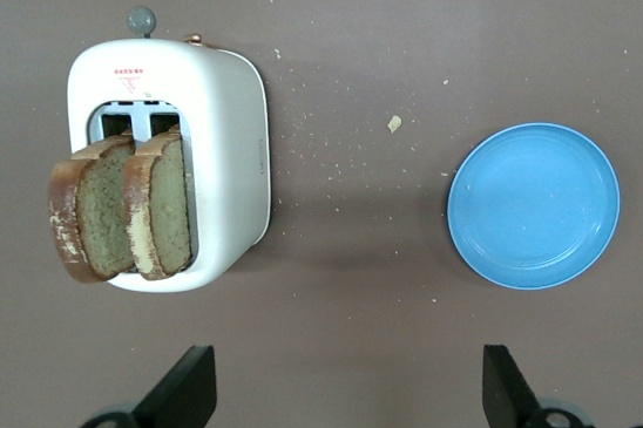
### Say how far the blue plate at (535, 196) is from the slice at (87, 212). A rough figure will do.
Somewhere around 45 centimeters.

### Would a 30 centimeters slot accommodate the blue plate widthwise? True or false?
true

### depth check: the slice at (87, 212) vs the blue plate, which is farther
That would be the blue plate.

